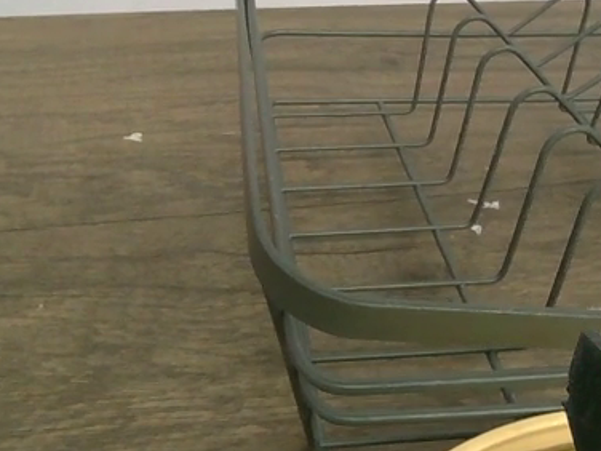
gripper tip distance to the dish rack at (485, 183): 23.4 cm.
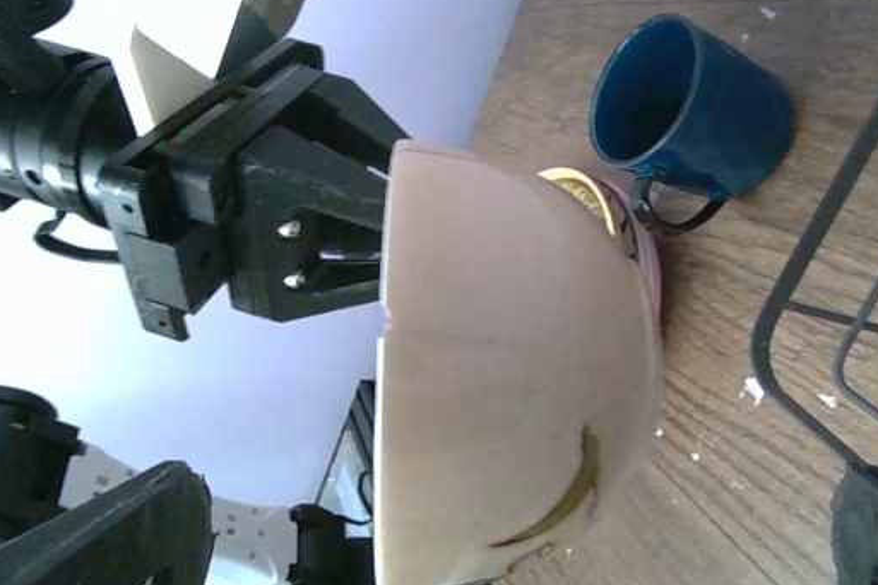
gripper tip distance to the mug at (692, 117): 28.5 cm.
